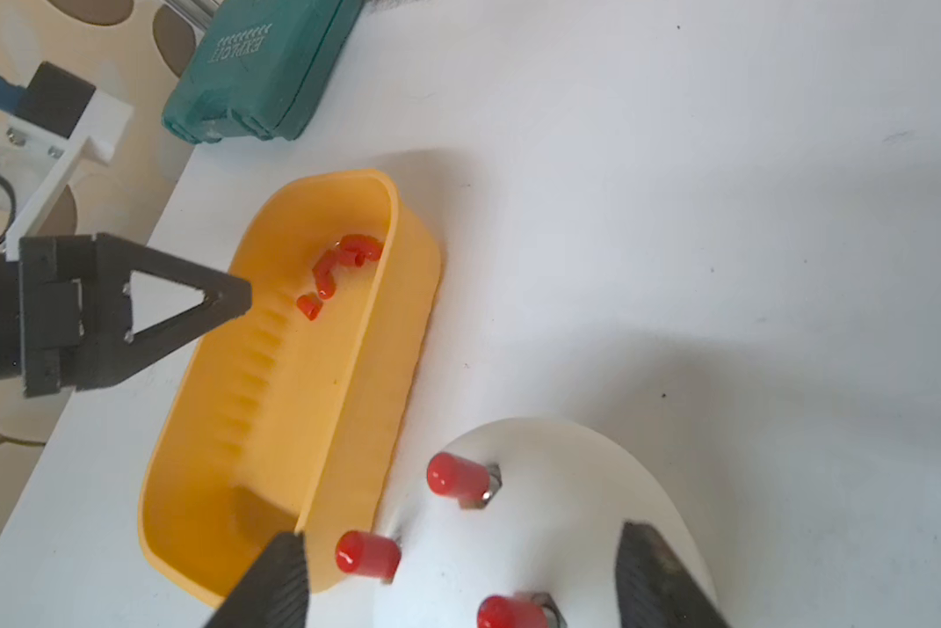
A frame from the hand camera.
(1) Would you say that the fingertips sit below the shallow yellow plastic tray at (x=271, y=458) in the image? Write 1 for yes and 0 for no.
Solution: 1.
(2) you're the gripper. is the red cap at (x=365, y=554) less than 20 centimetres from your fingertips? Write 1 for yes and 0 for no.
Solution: 1
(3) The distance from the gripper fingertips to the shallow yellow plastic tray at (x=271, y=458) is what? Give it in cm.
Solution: Close to 36.7 centimetres.
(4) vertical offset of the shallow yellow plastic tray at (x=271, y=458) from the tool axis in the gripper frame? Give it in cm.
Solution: Move 23.7 centimetres down.
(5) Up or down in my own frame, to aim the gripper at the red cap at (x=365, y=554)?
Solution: Shift down.
